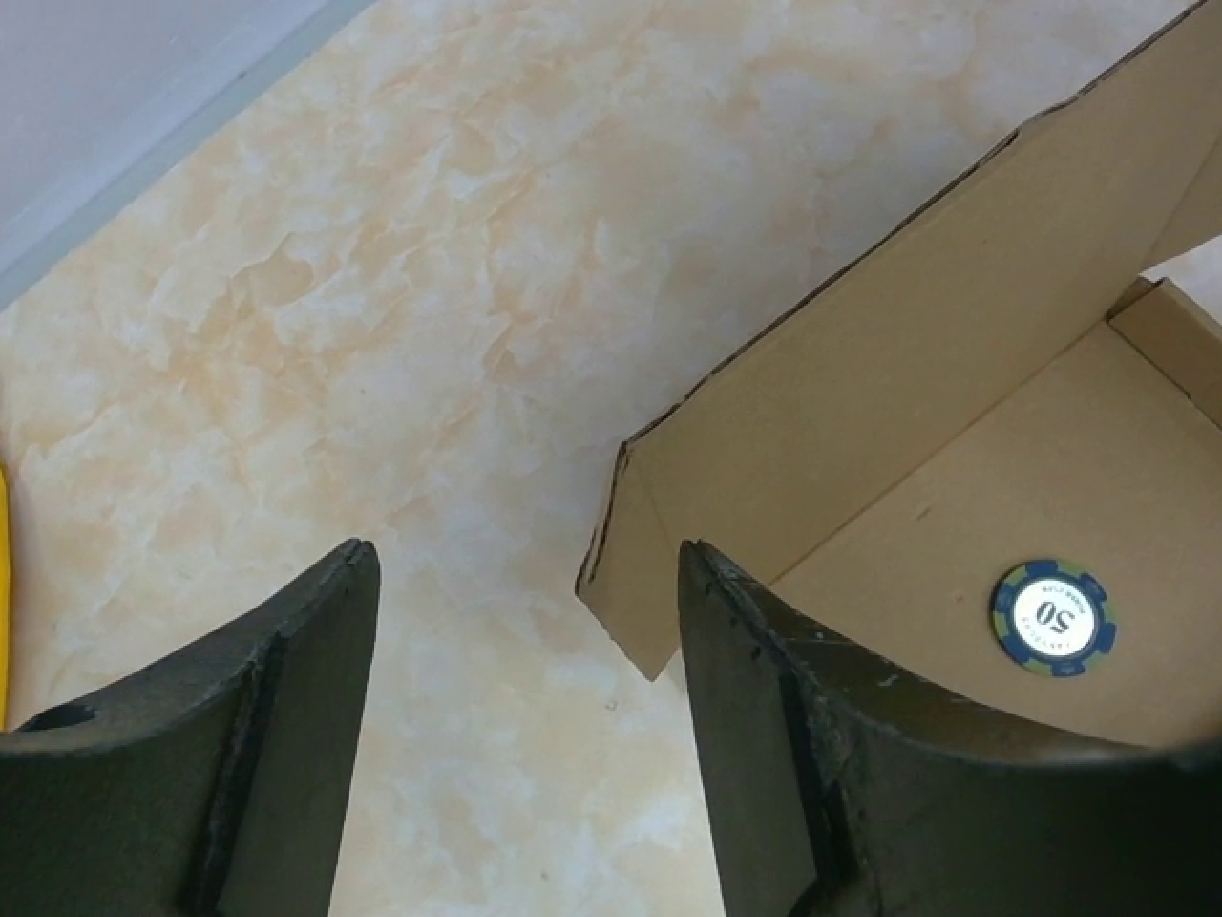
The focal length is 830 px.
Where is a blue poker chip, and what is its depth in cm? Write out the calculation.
Position in the image: (1049, 606)
Endpoints: (993, 618), (1114, 618)
Apparent span = 1114 − 993 = 121 px
Real span ≈ 4.0 cm
Distance from the camera = focal length × real span / apparent span = 830 × 4.0 / 121 = 27.4 cm
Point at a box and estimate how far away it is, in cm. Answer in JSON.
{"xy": [997, 409], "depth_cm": 30.4}
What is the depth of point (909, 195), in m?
0.33
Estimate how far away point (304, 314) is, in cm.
34.9
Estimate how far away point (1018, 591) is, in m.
0.29
